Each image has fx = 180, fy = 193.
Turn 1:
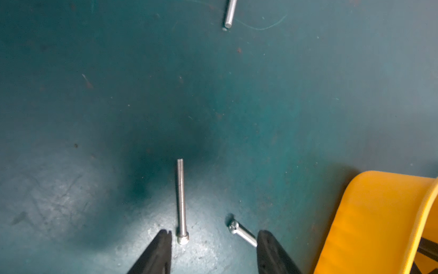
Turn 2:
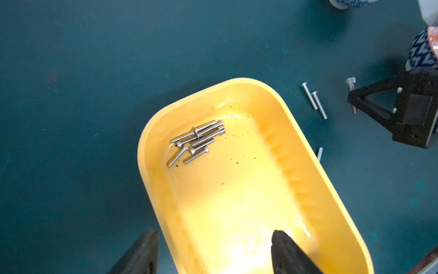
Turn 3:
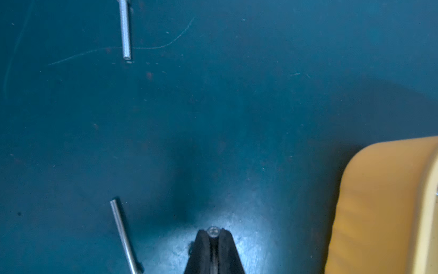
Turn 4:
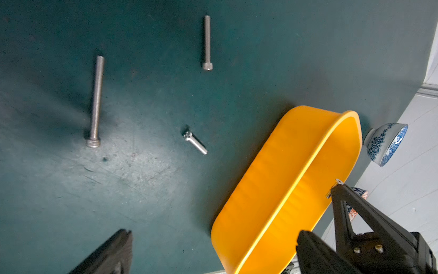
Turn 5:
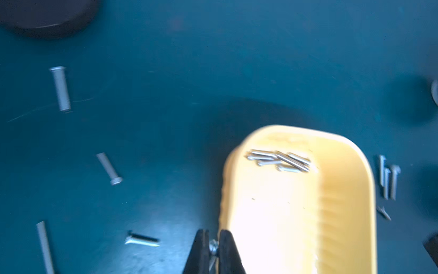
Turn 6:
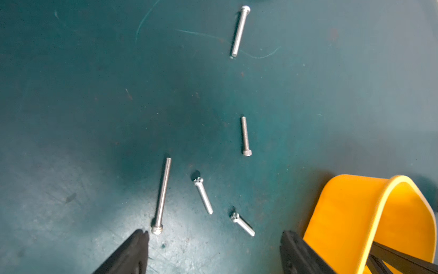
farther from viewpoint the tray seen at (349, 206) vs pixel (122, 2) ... The tray seen at (349, 206).
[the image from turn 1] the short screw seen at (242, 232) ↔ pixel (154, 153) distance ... 90 millimeters.
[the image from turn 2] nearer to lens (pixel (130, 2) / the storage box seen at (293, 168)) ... The storage box seen at (293, 168).
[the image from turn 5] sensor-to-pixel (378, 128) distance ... 289 millimeters.
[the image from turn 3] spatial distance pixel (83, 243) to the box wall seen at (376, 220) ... 186 millimeters.
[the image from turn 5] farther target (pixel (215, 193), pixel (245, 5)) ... Pixel (245, 5).
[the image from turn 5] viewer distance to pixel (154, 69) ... 212 millimeters.
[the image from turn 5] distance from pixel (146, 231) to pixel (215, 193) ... 84 millimeters.
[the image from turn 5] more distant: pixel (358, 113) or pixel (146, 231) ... Pixel (358, 113).
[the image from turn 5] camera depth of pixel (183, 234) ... 197 millimeters.
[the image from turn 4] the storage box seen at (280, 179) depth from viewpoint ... 187 millimeters.
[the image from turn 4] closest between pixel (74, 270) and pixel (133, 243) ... Pixel (74, 270).
